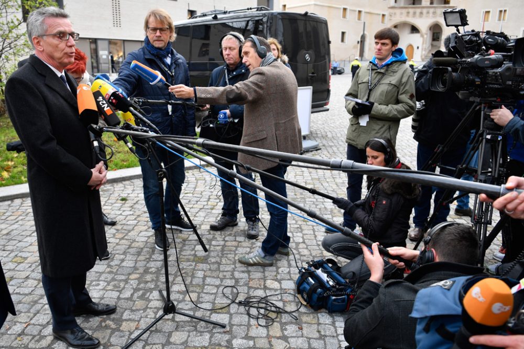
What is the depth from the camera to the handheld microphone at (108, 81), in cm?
279.1
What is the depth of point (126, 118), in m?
2.822
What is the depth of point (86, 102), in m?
2.359
